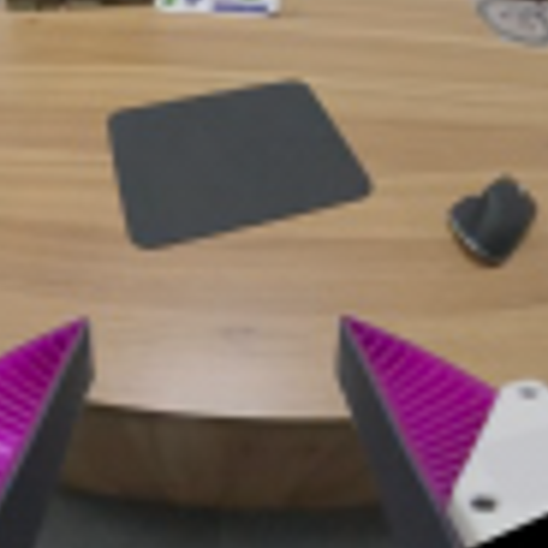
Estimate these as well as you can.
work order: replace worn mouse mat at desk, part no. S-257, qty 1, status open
How far is the wooden conference table at (26, 217) from where the picture was taken?
=> 0.488 meters.
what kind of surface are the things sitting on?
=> they're on a light brown table with a wood grain and a curved front edge.
Which object has the greater depth, the spot at pixel (402, 134) or the spot at pixel (265, 223)?
=> The spot at pixel (402, 134).
Along the viewing direction, how far away is the spot at pixel (116, 74)?
=> 0.628 meters.
What's the distance to the dark grey mouse mat at (241, 157) from the camera position?
=> 0.557 meters.
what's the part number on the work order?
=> S-257
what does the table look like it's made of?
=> wood or wood laminate
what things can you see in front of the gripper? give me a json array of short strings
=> ["dark grey mouse mat", "dark computer mouse", "wooden table", "round grey object at the top right edge", "white item at the top edge"]
